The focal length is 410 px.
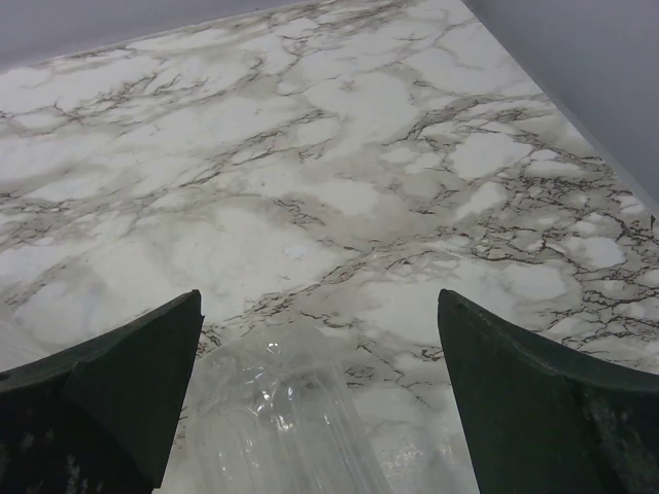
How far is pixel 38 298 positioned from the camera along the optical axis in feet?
0.820

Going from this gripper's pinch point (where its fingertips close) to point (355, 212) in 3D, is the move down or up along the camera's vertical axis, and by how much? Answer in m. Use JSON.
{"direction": "up", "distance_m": 0.044}

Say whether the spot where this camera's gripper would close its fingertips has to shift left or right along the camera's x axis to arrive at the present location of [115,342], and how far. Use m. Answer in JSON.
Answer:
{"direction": "left", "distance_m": 0.047}

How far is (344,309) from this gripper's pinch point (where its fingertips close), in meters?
0.079

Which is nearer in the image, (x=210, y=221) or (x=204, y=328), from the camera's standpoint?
(x=204, y=328)

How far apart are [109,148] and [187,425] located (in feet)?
0.789

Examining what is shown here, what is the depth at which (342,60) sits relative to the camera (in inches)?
14.42

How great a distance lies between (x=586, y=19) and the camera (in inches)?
12.26

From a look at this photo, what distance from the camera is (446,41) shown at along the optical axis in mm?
367

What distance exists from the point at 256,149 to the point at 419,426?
0.731 ft

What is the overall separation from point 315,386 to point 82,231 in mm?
199

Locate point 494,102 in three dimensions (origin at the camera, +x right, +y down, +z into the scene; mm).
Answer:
(127, -115, 313)

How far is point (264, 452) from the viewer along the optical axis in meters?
0.187

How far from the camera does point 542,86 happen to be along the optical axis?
12.88 inches

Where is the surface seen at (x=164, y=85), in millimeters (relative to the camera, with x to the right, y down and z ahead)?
(-157, -152, 372)

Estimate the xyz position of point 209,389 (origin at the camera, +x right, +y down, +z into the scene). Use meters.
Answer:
(-0.064, 0.072, 0.207)

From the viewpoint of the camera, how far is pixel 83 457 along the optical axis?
0.266ft

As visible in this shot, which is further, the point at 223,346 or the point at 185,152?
the point at 185,152

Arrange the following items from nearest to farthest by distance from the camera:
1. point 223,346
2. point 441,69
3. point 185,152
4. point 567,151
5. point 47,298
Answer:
point 223,346 < point 47,298 < point 567,151 < point 185,152 < point 441,69

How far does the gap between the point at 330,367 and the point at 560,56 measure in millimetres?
329

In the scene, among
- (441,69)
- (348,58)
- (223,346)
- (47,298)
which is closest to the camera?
(223,346)

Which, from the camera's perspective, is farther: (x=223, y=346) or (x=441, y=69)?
(x=441, y=69)

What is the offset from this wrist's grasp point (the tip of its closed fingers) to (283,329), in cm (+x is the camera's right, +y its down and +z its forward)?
(-2.1, 2.4, 7.3)

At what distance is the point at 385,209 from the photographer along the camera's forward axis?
26.3cm

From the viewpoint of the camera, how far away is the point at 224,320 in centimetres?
22.9

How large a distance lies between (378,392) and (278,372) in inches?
2.06

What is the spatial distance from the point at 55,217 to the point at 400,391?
268mm
